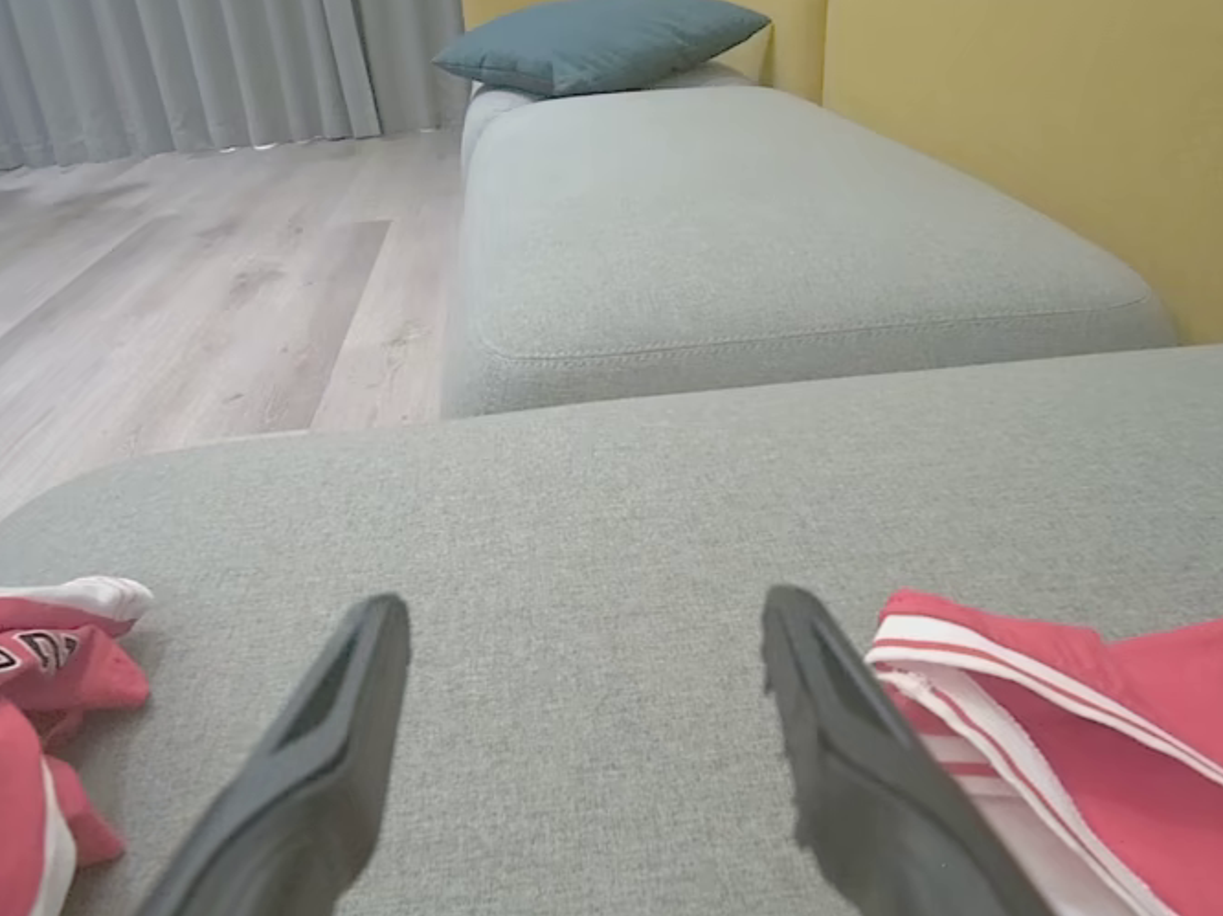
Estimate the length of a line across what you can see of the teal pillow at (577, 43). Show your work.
Actual span ≈ 65.1 cm
Opposite edges: (436, 64), (766, 17)
Apparent span = √((766 − 436)² + (64 − 17)²) = 333 px
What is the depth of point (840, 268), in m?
0.686
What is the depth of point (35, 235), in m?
2.515
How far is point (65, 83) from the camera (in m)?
3.349
